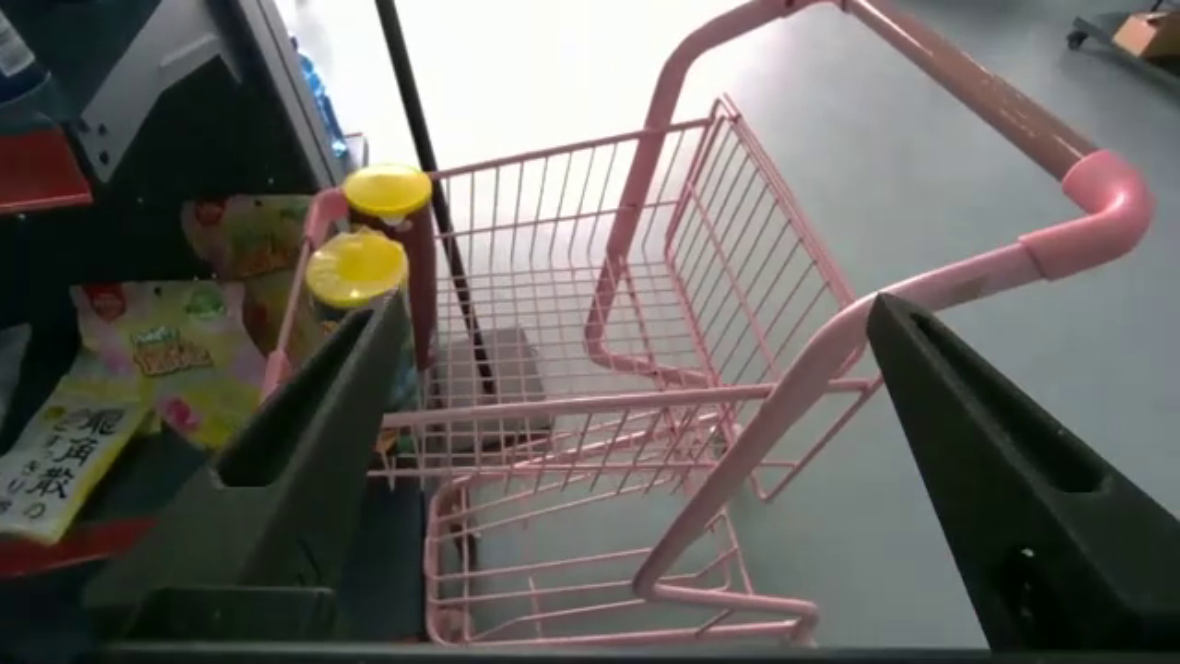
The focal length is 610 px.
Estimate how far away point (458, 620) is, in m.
0.93
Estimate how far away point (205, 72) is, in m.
0.59
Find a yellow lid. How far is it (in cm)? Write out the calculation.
Position in the image: (388, 187)
Edge pixels: (343, 190), (430, 190)
Span in pixels = 430 - 343 = 87 px
Actual span: about 6.8 cm
Distance = focal length * actual span / span in pixels = 610 * 6.8 / 87 = 47.7 cm
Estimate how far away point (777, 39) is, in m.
2.55
